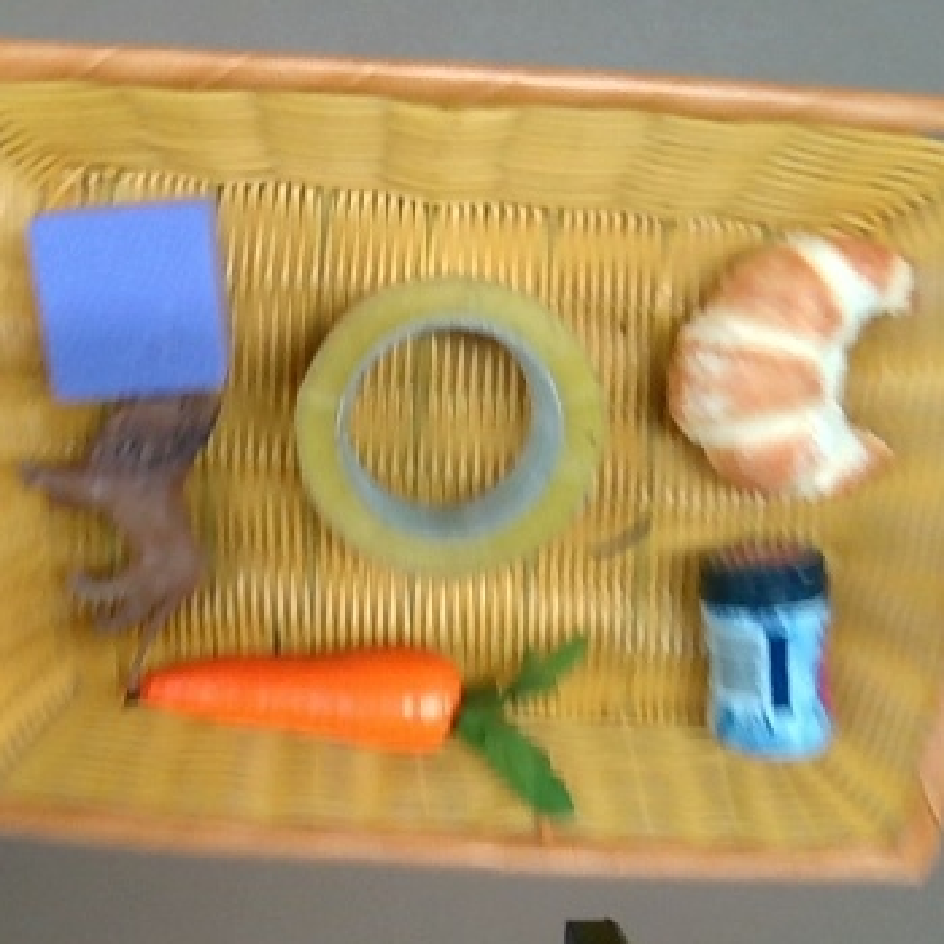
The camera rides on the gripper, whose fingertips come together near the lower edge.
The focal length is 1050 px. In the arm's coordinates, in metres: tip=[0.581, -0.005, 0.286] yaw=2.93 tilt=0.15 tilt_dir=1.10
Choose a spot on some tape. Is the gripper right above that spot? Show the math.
Tape: pixel (489, 529)
Where the gripper would land: (323, 528)
Offset right in the picture ≈ 0.064 m
Offset up in the picture ≈ 0.009 m
Picture right, in the arm's axes = (cos(yaw), sin(yaw)) = (cos(2.93), sin(2.93)) = (-0.978, 0.210)
Picture up, in the arm's axes = (-sin(yaw), cos(yaw)) = (-0.210, -0.978)
Move = offset right × picture right + offset up × picture up = 0.064 × (-0.978, 0.210) + 0.009 × (-0.210, -0.978) = (-0.064, 0.005) m
New position = tip + move = (0.581, -0.005) + (-0.064, 0.005) = (0.517, 0.000) m
Length of the move = √((-0.064)² + 0.005²) = 0.064 m
Lined up (within 0.02 m)? 0.064 ≥ 0.02, so no
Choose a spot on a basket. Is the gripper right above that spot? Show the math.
Basket: pixel (602, 192)
Where the gripper would land: (323, 528)
Offset right in the picture ≈ 0.105 m
Offset up in the picture ≈ 0.132 m
Picture right, in the arm's axes = (cos(yaw), sin(yaw)) = (cos(2.93), sin(2.93)) = (-0.978, 0.210)
Picture up, in the arm's axes = (-sin(yaw), cos(yaw)) = (-0.210, -0.978)
Move = offset right × picture right + offset up × picture up = 0.105 × (-0.978, 0.210) + 0.132 × (-0.210, -0.978) = (-0.130, -0.107) m
New position = tip + move = (0.581, -0.005) + (-0.130, -0.107) = (0.451, -0.112) m
Length of the move = √((-0.130)² + (-0.107)²) = 0.168 m
Lined up (within 0.02 m)? 0.168 ≥ 0.02, so no
